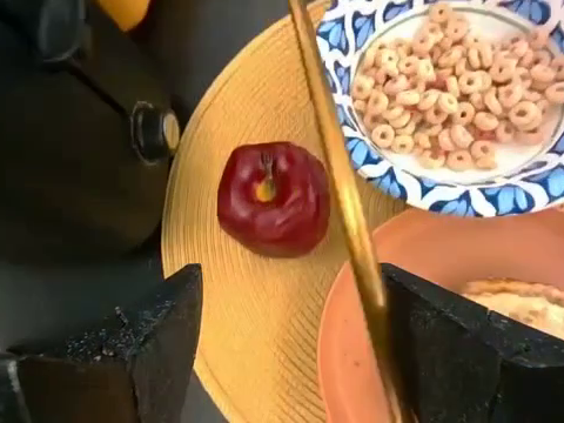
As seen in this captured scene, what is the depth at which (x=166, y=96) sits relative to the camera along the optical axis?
26.2 cm

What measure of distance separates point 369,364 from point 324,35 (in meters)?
0.204

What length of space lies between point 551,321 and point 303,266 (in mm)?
136

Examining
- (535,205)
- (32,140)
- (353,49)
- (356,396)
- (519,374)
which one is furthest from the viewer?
(353,49)

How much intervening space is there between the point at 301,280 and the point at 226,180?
9.4cm

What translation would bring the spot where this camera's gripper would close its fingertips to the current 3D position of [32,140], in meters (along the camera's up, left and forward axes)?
(0.049, 0.104, 0.038)

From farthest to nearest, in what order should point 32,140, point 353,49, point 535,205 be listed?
point 353,49, point 535,205, point 32,140

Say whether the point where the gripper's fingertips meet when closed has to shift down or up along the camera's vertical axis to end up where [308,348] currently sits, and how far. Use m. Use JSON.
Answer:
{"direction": "down", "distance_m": 0.067}

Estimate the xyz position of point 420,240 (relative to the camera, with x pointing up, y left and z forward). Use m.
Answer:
(-0.018, -0.085, 0.244)

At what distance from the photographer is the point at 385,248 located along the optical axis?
24.3 cm

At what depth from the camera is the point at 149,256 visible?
271mm

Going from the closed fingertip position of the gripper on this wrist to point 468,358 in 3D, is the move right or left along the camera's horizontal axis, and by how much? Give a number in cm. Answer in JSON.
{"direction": "right", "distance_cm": 3.0}

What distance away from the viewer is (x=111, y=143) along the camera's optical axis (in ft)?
0.651

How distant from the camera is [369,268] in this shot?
0.309ft

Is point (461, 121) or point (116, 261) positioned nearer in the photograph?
point (461, 121)

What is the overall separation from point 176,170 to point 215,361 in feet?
0.451

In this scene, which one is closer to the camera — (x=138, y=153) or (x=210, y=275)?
(x=138, y=153)

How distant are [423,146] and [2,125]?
0.748ft

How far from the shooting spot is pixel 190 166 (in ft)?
0.913

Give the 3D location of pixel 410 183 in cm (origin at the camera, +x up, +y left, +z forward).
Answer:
(1.5, -6.9, 21.3)

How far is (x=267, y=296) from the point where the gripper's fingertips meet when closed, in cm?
14.8

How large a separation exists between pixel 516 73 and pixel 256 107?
0.169 meters

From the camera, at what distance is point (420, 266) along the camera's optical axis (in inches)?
9.52

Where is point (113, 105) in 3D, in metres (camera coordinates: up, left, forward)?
(0.057, 0.091, 0.198)

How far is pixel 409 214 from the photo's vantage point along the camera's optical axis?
234 millimetres

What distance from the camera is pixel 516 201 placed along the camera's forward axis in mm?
205

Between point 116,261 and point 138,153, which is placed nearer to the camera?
point 138,153
